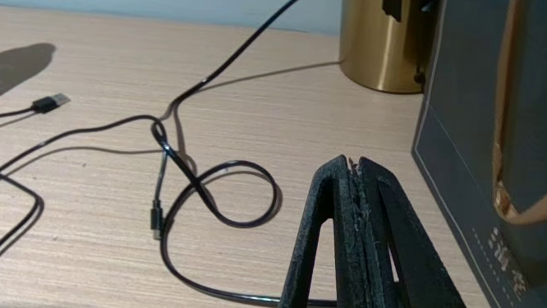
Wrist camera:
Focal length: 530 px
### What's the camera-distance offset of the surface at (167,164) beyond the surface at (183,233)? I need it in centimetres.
6.0 cm

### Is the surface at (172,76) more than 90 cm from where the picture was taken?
nope

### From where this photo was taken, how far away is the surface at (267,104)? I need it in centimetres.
51.3 cm

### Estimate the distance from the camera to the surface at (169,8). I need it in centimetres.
64.8 cm

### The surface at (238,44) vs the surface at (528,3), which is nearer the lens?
the surface at (528,3)

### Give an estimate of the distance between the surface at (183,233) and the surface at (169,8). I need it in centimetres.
35.4 cm

